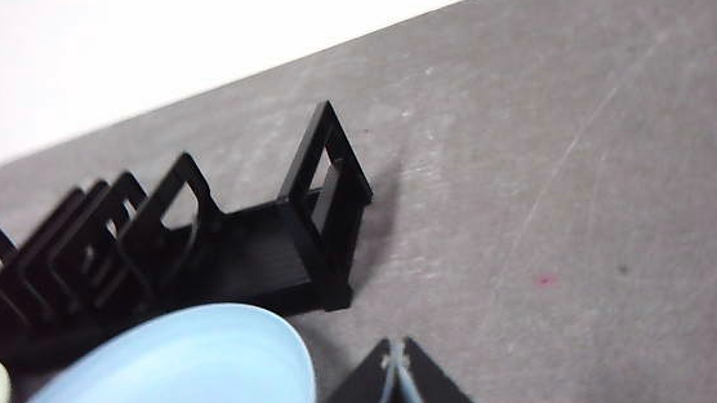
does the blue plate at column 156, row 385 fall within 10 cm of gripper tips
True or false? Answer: False
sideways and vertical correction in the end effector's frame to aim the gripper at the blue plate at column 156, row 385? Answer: Left: 14.3 cm, then down: 13.4 cm
